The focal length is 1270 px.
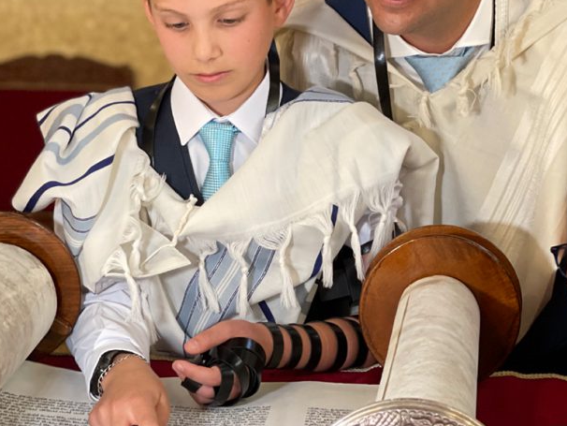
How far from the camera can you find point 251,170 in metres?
2.07

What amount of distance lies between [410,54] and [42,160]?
0.76 m

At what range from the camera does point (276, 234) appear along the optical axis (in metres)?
2.09

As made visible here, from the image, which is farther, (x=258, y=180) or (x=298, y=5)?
(x=298, y=5)

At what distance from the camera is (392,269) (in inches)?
79.6

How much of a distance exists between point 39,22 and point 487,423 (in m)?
2.58

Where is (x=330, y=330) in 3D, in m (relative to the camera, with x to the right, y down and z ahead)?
(0.08, 0.20, 2.13)

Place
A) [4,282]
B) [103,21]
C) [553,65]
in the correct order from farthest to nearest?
[103,21] > [553,65] > [4,282]

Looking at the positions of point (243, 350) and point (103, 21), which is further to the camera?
point (103, 21)

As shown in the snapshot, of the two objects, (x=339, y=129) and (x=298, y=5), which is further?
(x=298, y=5)

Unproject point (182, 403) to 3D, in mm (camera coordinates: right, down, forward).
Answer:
(-159, 302, 2025)

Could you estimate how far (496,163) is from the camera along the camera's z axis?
2.38 m

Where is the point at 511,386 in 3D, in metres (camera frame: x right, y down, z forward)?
(0.37, 0.28, 2.08)

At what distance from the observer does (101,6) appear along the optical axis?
406cm

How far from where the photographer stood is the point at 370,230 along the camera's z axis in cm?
216

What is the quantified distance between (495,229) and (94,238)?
0.77m

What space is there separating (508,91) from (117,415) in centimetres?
102

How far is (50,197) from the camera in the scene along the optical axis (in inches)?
83.7

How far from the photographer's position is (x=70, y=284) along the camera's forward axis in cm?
211

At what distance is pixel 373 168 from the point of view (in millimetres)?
2089

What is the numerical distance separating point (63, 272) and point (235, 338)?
12.5 inches

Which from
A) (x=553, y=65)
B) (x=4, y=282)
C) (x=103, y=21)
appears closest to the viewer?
(x=4, y=282)

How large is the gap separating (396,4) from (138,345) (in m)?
0.76
